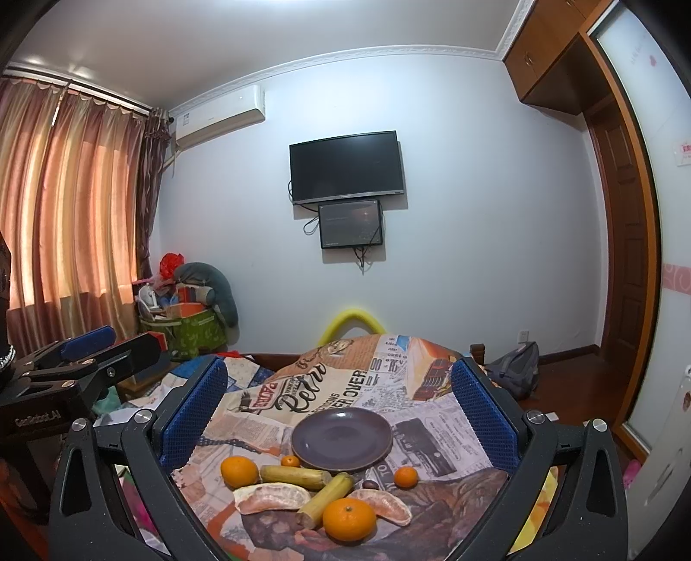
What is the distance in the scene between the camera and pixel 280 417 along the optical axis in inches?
21.35

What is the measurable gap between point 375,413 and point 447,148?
169.0cm

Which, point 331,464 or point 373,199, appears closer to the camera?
point 331,464

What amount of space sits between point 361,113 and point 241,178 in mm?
1003

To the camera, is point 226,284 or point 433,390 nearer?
point 433,390

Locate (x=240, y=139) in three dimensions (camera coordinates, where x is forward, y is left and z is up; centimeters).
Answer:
(176.9, 75.7, 115.0)

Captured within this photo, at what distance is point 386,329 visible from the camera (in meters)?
1.764

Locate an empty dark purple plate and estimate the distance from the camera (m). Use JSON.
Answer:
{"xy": [341, 438], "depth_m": 0.468}

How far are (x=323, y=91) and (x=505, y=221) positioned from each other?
1.601 m

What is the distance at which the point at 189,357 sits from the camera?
5.029 feet

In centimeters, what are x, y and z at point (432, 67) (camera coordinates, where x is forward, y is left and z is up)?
(142.3, -71.8, 165.2)

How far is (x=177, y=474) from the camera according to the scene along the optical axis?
1.068 feet

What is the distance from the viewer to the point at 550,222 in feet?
4.716

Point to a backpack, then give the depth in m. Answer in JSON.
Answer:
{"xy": [514, 367], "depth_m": 1.287}

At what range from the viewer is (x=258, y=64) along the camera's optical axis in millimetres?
1534

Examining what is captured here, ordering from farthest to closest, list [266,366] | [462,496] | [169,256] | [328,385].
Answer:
[169,256], [266,366], [328,385], [462,496]

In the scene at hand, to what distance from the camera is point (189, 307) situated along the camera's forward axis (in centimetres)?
163.6

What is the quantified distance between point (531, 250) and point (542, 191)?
0.459m

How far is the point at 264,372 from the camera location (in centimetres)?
119.5
